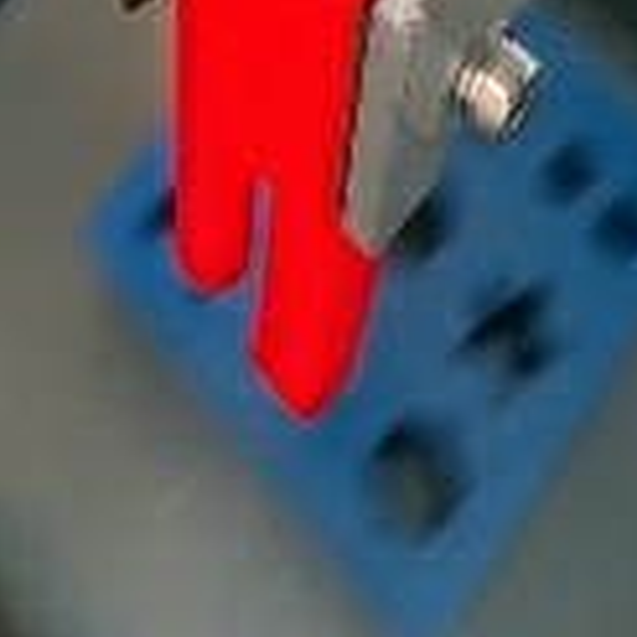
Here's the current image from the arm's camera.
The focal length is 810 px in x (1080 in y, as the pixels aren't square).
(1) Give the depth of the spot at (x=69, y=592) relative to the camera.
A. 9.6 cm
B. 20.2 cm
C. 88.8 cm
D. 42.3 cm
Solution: D
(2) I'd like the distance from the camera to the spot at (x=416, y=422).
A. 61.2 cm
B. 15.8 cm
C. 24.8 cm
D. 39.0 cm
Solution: D
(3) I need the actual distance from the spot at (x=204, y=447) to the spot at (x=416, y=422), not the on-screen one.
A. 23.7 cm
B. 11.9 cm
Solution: B
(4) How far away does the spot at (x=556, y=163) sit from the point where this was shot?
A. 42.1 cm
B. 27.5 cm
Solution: A
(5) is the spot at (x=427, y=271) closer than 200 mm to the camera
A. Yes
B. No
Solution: B
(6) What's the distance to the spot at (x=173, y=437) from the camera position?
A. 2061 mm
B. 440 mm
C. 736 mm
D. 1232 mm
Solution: B
